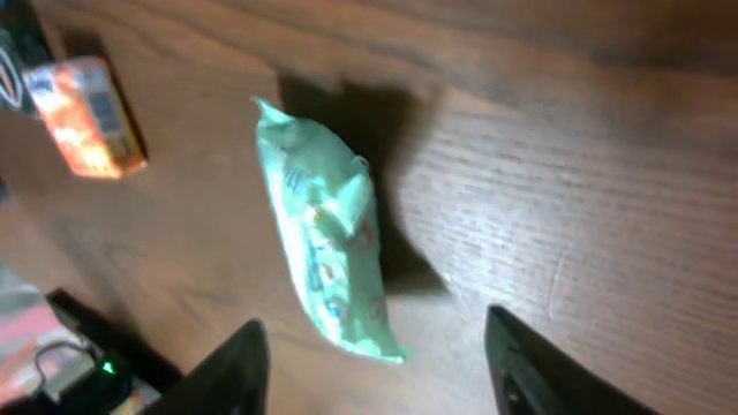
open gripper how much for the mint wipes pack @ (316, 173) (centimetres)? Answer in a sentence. The span of the mint wipes pack @ (316, 173) from edge to edge is 3.9 centimetres.
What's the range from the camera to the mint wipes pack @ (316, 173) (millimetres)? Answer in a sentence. The camera is separated from the mint wipes pack @ (316, 173) by 135 millimetres.
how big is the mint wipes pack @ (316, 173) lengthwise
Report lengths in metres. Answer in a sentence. Based on the photo, the length of the mint wipes pack @ (316, 173) is estimated at 0.101 metres.
